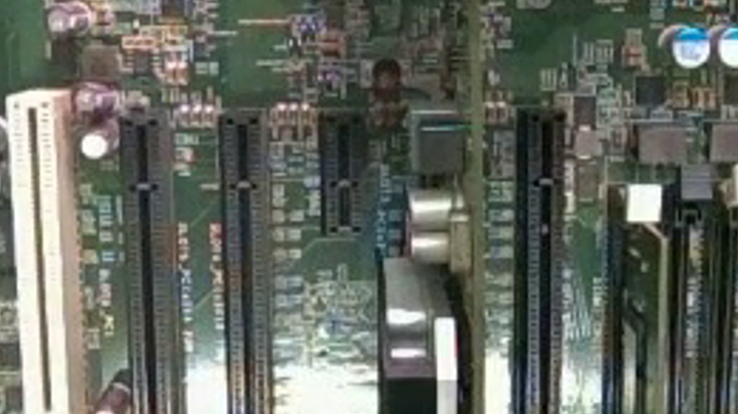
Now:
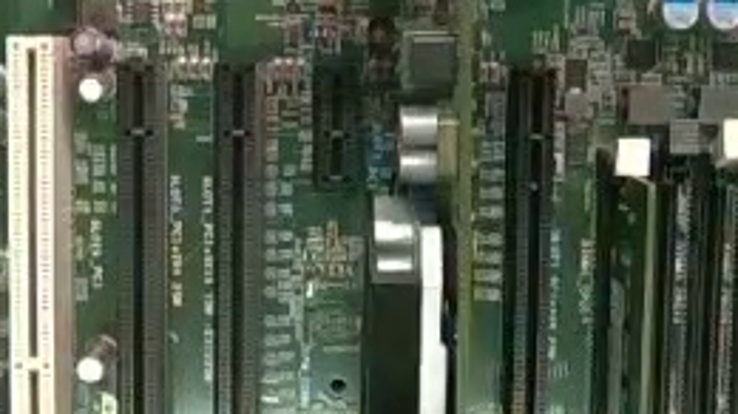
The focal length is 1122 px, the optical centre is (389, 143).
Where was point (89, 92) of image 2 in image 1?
[92, 148]
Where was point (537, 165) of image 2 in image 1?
[548, 209]
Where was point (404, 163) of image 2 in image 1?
[414, 239]
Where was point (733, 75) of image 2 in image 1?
out of view
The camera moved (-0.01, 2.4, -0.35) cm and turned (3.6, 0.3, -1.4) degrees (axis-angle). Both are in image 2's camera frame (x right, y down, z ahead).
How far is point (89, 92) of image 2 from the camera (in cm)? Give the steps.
Match in image 1: (92, 148)
Lens distortion: small
Without the rotation = (92, 148) rotated by (-3.6, -0.3, 1.4) degrees = (84, 211)
Parallax in y = 211 - 92 = 119 px
Pixels from centre = 211 - 143 = 68 px
Depth = (focal length * move down - pixels from centre * move ahead) / parallax = (1122 * 2.4 - 68 * (-0.35)) / 119 = (2692.8 - (-23.8)) / 119 = 2716.6 / 119 = 22.8 cm
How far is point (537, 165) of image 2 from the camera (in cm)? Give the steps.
Match in image 1: (548, 209)
Lens distortion: small
Without the rotation = (548, 209) rotated by (-3.6, -0.3, 1.4) degrees = (540, 284)
Parallax in y = 284 - 165 = 119 px
Pixels from centre = 284 - 143 = 141 px
Depth = (focal length * move down - pixels from centre * move ahead) / parallax = (1122 * 2.4 - 141 * (-0.35)) / 119 = (2692.8 - (-49.35)) / 119 = 2742.15 / 119 = 23.0 cm
